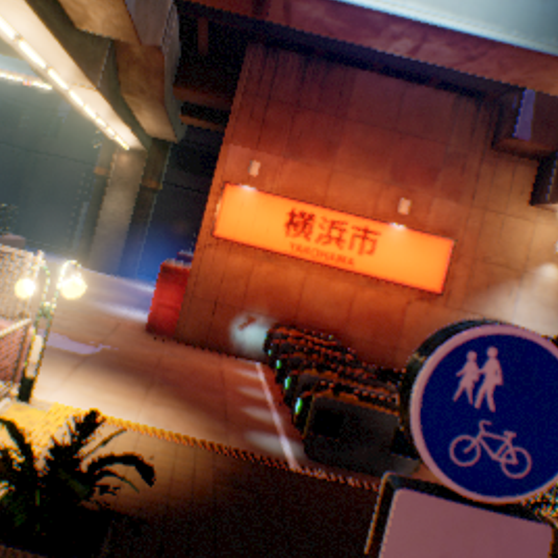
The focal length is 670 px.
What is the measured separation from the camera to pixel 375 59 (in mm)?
19048

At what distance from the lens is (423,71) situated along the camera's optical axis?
19.2 meters

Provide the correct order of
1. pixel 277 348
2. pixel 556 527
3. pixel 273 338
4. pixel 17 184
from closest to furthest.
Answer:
pixel 556 527, pixel 277 348, pixel 273 338, pixel 17 184

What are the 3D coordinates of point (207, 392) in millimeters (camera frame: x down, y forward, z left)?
(2291, 14026, 1539)

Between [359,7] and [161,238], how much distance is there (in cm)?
3331

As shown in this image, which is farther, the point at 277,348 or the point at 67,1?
the point at 277,348

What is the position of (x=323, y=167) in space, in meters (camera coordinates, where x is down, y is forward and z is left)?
(-3.26, 19.05, -1.23)

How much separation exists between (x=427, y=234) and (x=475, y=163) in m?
2.51

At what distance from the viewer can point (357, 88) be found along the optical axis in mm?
18978

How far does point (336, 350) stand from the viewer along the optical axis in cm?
1718

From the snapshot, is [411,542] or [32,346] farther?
[32,346]

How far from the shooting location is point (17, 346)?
1076cm

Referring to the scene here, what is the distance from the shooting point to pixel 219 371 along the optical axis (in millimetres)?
16416

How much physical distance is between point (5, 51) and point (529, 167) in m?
17.7

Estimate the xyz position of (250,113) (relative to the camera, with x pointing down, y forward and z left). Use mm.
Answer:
(-4792, 18716, 845)

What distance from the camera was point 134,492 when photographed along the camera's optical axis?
817cm

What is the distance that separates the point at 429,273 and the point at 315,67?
6.72 meters

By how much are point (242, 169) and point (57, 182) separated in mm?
26996

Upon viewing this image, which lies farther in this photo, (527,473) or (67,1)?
(67,1)

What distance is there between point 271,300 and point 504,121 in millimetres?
8216

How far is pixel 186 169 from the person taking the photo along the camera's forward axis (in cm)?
4343

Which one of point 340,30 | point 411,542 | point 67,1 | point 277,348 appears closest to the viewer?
point 411,542

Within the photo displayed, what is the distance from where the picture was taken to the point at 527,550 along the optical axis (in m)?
2.24
